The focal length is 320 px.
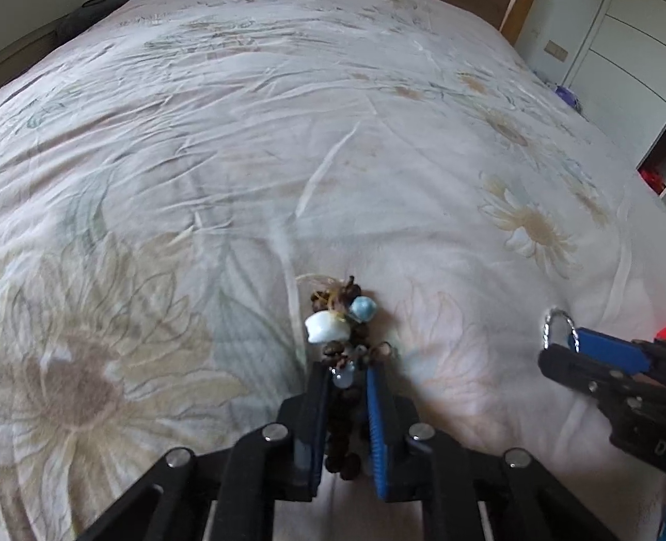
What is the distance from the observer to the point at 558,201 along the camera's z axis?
0.692ft

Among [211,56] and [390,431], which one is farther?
[211,56]

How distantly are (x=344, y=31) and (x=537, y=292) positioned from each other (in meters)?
0.542

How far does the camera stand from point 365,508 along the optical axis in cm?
8.5

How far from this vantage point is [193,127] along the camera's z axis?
7.03 inches

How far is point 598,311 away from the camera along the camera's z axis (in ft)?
0.508

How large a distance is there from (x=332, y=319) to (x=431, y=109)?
227mm

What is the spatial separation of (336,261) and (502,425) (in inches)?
4.00

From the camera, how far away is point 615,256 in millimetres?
190

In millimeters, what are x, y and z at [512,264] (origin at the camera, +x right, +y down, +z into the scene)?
(101, -4, 158)

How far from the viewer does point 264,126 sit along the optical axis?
0.188 meters

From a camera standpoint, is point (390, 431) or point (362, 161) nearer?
point (390, 431)

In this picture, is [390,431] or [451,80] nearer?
[390,431]

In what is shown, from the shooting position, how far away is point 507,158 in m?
0.227

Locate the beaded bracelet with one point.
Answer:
[340,323]

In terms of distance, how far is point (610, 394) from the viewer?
3.51 inches

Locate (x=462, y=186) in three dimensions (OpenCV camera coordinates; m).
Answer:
(0.082, -0.055, 0.187)

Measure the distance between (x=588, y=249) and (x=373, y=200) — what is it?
177 millimetres
